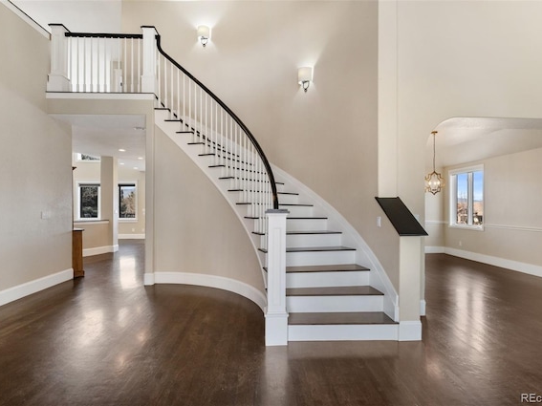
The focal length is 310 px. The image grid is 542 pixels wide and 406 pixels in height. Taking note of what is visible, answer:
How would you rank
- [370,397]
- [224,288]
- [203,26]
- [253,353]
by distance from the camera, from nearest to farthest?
[370,397] < [253,353] < [224,288] < [203,26]

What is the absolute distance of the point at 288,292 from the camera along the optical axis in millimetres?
3290

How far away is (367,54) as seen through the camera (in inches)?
137

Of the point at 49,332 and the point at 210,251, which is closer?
the point at 49,332

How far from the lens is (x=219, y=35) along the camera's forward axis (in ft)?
19.5

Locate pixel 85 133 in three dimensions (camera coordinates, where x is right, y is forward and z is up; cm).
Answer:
(-359, 599, 135)

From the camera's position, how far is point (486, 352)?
2728 millimetres

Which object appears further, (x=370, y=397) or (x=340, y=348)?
(x=340, y=348)

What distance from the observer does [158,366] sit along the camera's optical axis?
248 centimetres

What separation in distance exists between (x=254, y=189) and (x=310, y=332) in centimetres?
187

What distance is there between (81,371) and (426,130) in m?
3.98

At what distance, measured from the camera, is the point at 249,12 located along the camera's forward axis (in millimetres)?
5752

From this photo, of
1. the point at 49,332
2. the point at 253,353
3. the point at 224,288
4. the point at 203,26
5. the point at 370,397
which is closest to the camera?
the point at 370,397

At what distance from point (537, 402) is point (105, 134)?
7.03 m

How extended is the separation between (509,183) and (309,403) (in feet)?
22.4

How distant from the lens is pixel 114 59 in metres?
6.46

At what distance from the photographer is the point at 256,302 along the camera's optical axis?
13.3ft

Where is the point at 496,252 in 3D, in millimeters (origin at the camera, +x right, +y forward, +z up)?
(5143, 6837, -1133)

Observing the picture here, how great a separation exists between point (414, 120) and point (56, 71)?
528cm

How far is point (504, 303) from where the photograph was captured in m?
4.12

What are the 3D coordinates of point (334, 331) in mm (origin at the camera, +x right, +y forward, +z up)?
(612, 2935, -1238)

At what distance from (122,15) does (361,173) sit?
5648mm

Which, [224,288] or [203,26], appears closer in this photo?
[224,288]
